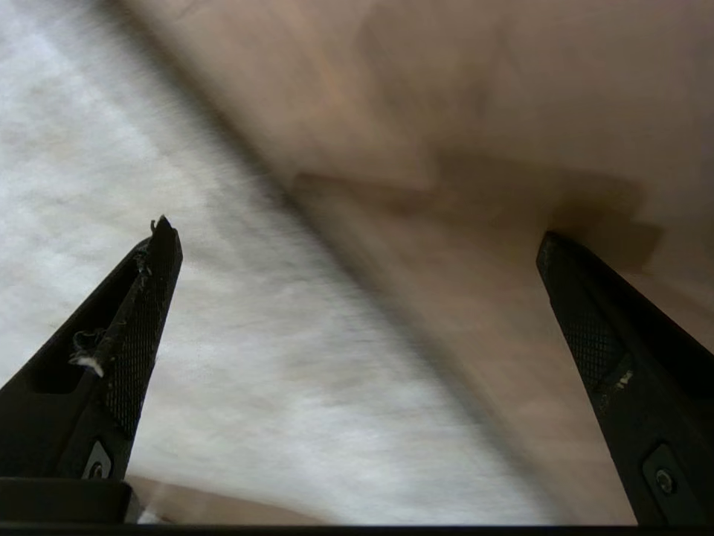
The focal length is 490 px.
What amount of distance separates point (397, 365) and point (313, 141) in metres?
0.102

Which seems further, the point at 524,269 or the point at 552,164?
the point at 524,269

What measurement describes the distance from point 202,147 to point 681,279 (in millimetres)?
132

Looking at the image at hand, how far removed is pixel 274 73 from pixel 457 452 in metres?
0.194

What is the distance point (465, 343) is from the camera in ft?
0.554

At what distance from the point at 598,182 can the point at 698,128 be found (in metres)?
0.020

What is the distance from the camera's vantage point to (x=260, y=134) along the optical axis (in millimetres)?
128

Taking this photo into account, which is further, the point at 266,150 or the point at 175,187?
the point at 175,187

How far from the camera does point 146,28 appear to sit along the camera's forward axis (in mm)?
114

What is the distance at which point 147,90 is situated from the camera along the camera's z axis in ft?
0.421

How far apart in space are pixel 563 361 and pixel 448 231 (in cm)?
6.4

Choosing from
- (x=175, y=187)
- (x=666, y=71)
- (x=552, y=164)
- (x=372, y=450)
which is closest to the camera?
(x=666, y=71)

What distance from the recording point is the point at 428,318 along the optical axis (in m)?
0.165

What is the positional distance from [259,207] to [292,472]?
248mm

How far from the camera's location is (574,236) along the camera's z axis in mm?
124

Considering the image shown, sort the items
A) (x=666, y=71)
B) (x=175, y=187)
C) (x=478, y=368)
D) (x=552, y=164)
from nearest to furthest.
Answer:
(x=666, y=71) < (x=552, y=164) < (x=175, y=187) < (x=478, y=368)

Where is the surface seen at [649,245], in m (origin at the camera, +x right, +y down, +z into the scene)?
(0.070, -0.005, 0.120)

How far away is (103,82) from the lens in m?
0.130

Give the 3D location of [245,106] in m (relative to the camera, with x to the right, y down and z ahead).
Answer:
(-0.029, -0.042, 0.123)

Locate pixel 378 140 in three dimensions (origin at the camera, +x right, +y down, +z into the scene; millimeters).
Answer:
(5, -31, 118)

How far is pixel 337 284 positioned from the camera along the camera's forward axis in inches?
6.52

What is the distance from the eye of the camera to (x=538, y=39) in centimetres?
9.1

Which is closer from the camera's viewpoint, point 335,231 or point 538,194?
point 538,194
